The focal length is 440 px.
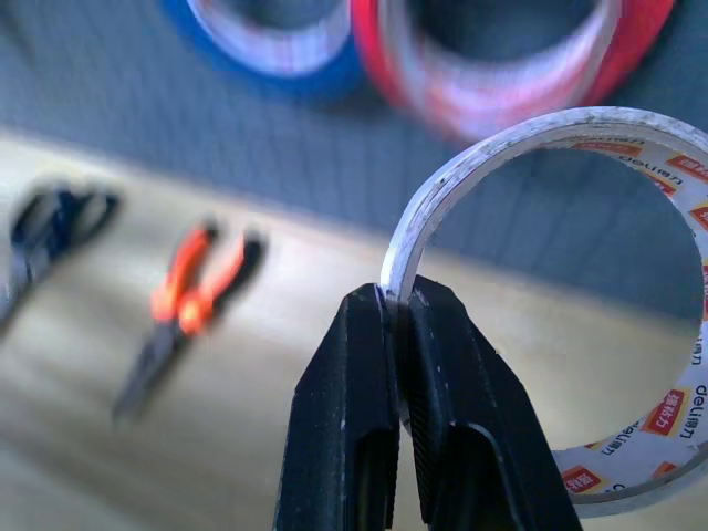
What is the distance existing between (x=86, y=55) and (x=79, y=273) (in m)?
0.164

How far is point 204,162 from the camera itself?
35.7 centimetres

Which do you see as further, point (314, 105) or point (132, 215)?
point (132, 215)

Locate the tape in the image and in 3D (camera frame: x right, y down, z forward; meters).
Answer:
(531, 288), at (0.131, 0.017, 0.310)

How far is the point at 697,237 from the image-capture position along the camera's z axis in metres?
0.109

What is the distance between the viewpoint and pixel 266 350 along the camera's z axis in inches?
11.69

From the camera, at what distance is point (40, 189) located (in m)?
0.405

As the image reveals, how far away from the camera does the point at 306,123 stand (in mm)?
279

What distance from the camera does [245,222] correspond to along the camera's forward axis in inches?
14.25

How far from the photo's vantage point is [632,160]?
99 millimetres

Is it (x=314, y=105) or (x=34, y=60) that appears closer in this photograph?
(x=314, y=105)

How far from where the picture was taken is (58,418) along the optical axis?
284mm

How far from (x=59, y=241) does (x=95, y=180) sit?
0.235 feet

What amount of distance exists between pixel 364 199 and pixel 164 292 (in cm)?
16.2

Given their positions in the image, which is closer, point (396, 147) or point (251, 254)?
point (396, 147)

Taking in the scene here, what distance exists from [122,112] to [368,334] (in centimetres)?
35.6

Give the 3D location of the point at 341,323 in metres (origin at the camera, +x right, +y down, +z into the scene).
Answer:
(-0.001, 0.010, 0.077)

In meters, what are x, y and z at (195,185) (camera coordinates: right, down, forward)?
(-0.137, -0.071, 0.389)
